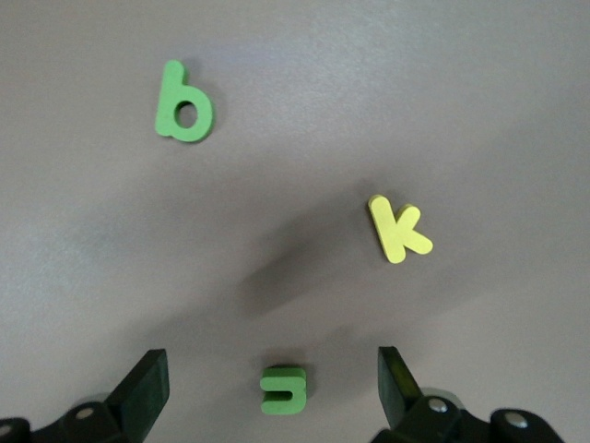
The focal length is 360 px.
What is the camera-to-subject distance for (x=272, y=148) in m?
0.165

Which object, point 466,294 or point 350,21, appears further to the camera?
point 466,294

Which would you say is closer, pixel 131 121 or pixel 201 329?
pixel 131 121

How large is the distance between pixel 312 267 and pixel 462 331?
87mm

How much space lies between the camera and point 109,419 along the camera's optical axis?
0.329ft

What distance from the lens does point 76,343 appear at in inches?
7.36

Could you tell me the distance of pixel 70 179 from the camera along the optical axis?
0.168m

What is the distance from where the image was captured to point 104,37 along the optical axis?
0.506 feet

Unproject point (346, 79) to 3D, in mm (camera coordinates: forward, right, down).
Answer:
(158, 22, -64)

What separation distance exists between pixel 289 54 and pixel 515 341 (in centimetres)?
18.4

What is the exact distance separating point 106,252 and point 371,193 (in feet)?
0.437

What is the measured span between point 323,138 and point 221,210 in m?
0.059

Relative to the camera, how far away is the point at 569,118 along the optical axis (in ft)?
0.529

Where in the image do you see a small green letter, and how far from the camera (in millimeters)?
(284, 389), 184 millimeters

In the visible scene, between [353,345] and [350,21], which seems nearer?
[350,21]

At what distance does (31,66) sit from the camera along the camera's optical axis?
6.17 inches

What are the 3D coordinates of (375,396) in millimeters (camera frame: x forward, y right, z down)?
(194, 43, 95)

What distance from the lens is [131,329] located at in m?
0.185
